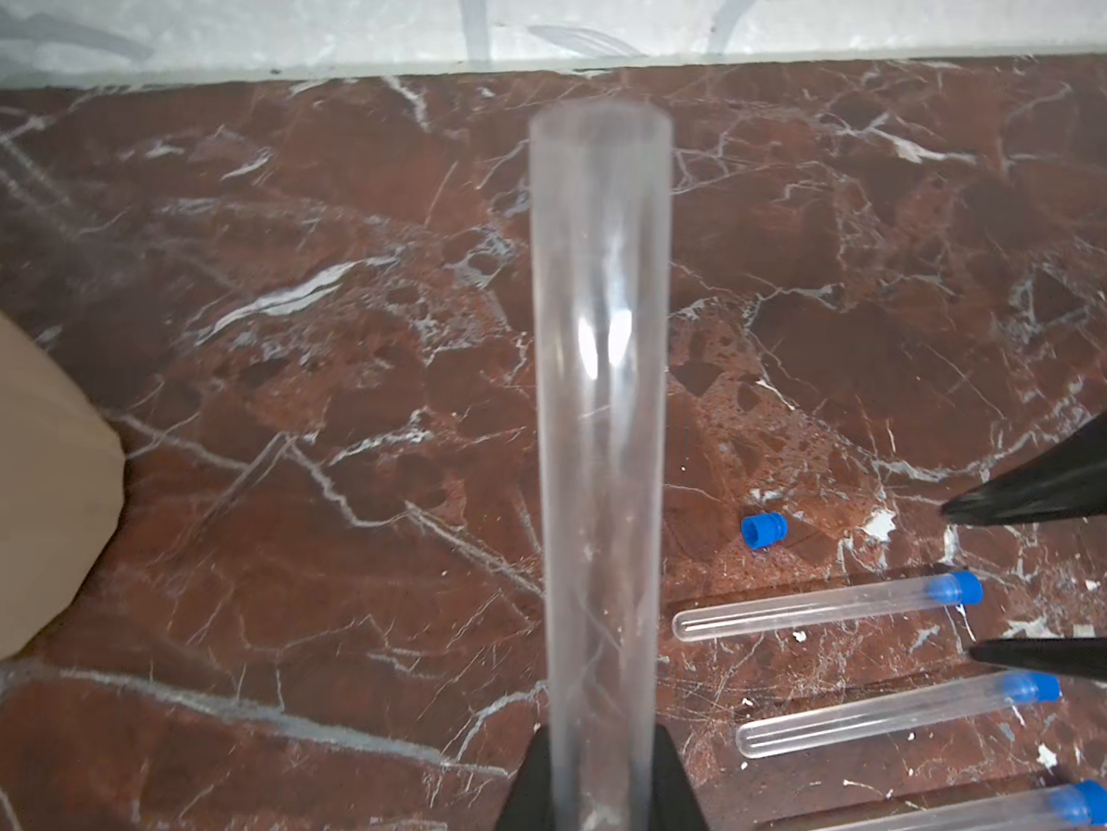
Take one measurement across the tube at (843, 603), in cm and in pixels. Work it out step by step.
Actual size: about 16.0 cm
Edges: (673, 627), (981, 585)
Size in pixels = sqrt((981 - 673)^2 + (627 - 585)^2) = 311 px
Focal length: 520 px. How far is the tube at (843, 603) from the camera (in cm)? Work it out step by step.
Distance = focal length * actual size / size in pixels = 520 * 16.0 / 311 = 26.8 cm
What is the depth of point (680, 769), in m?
0.07
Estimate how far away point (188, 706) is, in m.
0.24
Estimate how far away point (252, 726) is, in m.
0.23
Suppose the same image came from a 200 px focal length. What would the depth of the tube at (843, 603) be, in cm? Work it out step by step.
Distance = focal length * actual size / size in pixels = 200 * 16.0 / 311 = 10.3 cm
